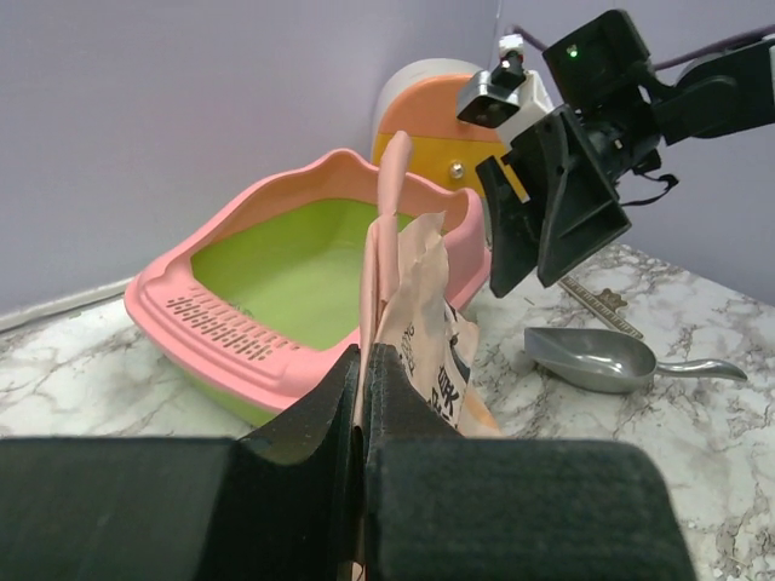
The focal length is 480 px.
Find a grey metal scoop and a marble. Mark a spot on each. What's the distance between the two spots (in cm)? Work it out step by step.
Grey metal scoop: pixel (598, 360), depth: about 54.7 cm
Marble: pixel (81, 374), depth: about 46.9 cm
Difference in the image plane: about 54.9 cm
Depth difference = 54.7 - 46.9 = 7.8 cm
Total distance = sqrt(difference in the image plane^2 + depth difference^2) = sqrt(54.9^2 + 7.8^2) = 55.5 cm
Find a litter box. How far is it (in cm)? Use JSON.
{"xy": [257, 253], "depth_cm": 59.7}
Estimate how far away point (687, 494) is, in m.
0.416
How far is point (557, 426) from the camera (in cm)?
46.7
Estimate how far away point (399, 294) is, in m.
0.172
